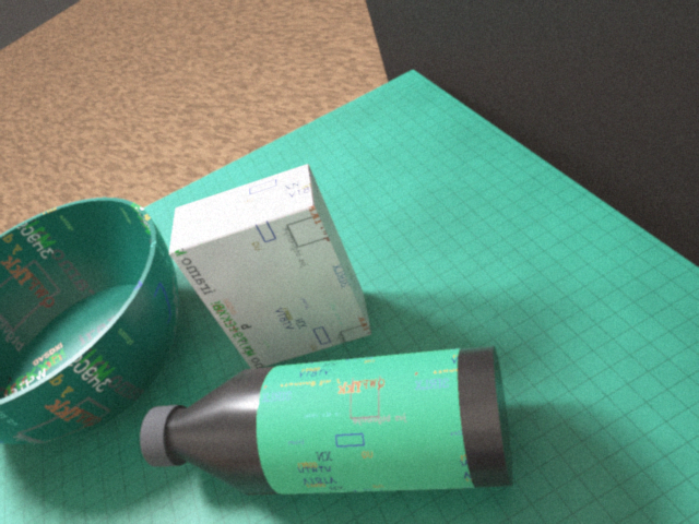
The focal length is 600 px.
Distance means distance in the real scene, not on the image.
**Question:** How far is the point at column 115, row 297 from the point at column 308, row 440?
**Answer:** 24.7cm

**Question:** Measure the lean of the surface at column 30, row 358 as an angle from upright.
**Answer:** 90 deg

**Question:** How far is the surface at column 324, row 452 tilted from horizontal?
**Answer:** 52 deg

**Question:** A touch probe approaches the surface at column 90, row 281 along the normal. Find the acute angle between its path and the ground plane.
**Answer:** 31 deg

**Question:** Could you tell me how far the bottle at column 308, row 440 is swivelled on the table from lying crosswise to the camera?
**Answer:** 6 deg

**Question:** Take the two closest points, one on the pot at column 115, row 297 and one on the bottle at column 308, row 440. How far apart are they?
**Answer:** 3.6cm

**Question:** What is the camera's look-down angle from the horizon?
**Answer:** 42 deg

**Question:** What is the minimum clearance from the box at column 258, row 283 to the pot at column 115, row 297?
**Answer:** 3.2cm

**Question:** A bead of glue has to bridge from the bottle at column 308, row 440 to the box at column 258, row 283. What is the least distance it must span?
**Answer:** 3.2cm

